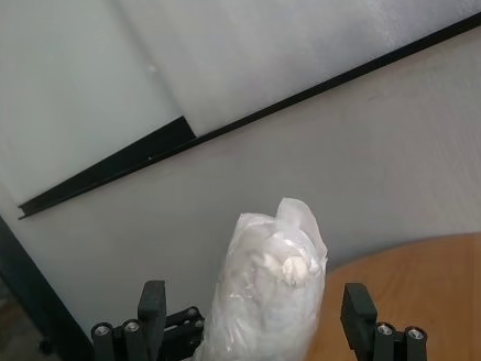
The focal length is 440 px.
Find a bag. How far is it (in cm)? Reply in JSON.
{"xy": [265, 293], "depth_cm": 17.2}
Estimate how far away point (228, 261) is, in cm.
19.0
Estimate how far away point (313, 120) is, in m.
0.601
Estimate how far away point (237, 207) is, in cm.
81.9
